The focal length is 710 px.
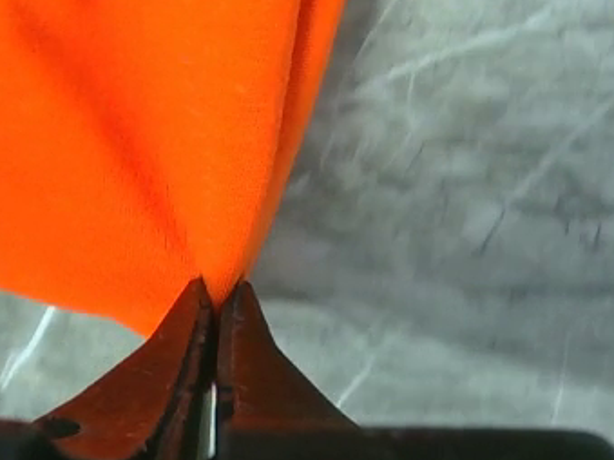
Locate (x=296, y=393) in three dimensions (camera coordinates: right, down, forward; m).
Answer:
(-0.001, 0.020, 0.088)

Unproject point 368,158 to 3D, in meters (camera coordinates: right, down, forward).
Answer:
(0.012, -0.015, 0.145)

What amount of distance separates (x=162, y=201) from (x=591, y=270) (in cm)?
8.9

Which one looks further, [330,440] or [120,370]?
[120,370]

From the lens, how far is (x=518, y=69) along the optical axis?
0.131m

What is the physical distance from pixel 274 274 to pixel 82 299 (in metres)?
0.046

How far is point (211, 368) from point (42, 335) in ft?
0.338

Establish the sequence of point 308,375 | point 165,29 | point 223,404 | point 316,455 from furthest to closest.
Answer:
point 308,375 → point 165,29 → point 223,404 → point 316,455

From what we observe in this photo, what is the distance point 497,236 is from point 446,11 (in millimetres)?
47

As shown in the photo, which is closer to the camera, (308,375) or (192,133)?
(192,133)

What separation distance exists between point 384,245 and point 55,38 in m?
0.081

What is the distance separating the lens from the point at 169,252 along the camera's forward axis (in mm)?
154

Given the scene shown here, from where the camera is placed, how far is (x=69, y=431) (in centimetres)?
7.2

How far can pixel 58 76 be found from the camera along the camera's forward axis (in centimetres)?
14.4

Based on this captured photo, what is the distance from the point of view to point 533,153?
5.42 inches

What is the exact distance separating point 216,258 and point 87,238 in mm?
33

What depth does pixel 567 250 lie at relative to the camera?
0.480 ft

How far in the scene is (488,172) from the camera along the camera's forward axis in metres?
0.142

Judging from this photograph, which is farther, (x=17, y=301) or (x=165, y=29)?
(x=17, y=301)

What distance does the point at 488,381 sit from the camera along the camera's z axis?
0.166m

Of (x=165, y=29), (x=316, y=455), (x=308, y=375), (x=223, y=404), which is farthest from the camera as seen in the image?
(x=308, y=375)

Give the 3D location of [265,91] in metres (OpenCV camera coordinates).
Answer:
(-0.008, -0.026, 0.132)

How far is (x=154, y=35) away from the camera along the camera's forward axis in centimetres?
13.5
